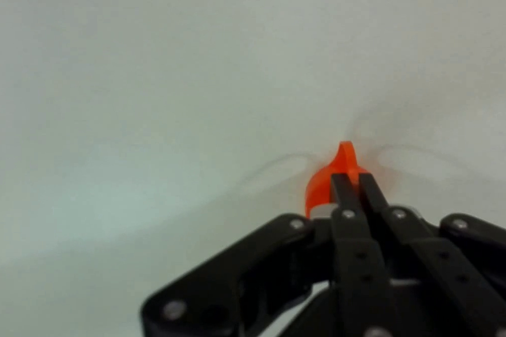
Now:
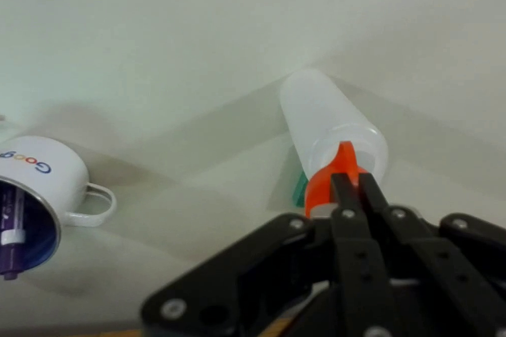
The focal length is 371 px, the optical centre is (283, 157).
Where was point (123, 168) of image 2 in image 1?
out of view
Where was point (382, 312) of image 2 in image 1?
on the gripper
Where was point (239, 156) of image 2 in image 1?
out of view
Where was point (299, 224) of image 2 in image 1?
on the gripper
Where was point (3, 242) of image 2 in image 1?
out of view
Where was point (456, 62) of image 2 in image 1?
out of view
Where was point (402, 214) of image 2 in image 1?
on the gripper
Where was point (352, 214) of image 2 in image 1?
on the gripper
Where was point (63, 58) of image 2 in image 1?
out of view
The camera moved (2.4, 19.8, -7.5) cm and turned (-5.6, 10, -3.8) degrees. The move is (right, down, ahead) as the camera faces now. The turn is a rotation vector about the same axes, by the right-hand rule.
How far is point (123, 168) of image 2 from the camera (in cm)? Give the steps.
Match in image 1: out of view, so can't triangulate
Estimated depth ≈ 38.4 cm
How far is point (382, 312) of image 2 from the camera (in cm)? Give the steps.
Match in image 1: it moves with the camera, so can't triangulate
Estimated depth ≈ 7.5 cm
